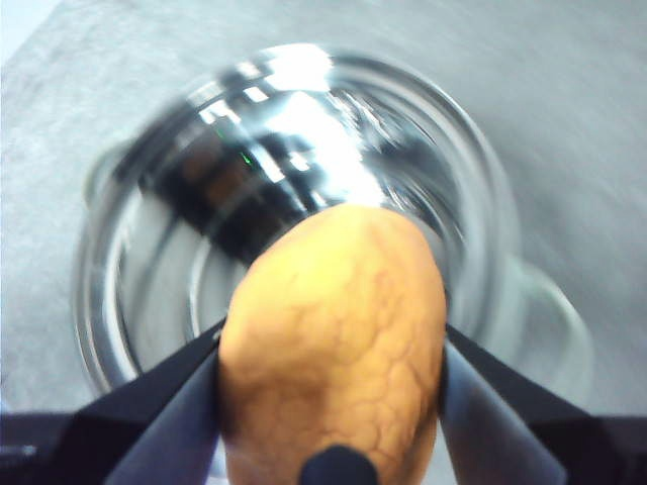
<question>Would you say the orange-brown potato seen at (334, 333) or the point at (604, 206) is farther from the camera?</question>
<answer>point at (604, 206)</answer>
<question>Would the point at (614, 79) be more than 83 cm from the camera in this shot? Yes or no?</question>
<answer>no</answer>
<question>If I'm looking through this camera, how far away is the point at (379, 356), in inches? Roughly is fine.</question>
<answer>4</answer>
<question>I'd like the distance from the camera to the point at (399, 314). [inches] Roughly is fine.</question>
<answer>4</answer>
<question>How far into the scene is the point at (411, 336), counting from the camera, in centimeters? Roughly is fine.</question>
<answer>10</answer>
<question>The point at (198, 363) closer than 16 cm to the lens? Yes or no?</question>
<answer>yes</answer>
